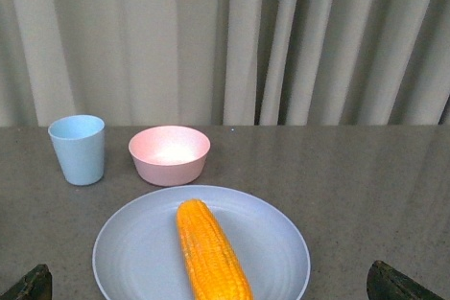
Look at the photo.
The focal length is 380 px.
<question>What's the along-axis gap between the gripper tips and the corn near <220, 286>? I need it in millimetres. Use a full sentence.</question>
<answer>In the gripper's forward direction, the gap from the tips to the corn near <220, 286> measures 168 mm.</answer>
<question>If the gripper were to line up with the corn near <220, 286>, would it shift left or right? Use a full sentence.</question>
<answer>To reach the corn near <220, 286>, the hand has to go right.</answer>
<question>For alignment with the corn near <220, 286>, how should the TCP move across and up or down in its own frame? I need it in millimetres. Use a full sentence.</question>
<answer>To center the corn near <220, 286> on the tool axis, the gripper moves 29 mm to the right and 170 mm down.</answer>
